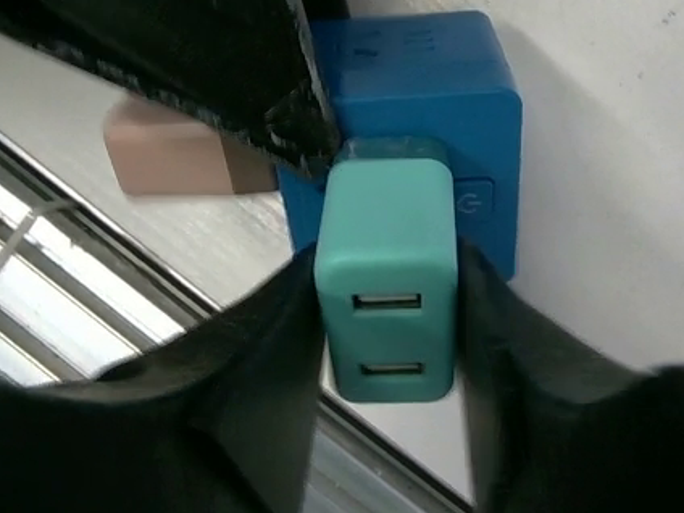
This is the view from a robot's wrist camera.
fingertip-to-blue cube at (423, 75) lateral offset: right by 0.8 centimeters
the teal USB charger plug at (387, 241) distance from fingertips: 3.0 centimeters
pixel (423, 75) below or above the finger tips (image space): above
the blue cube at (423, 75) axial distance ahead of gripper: 3.6 centimeters
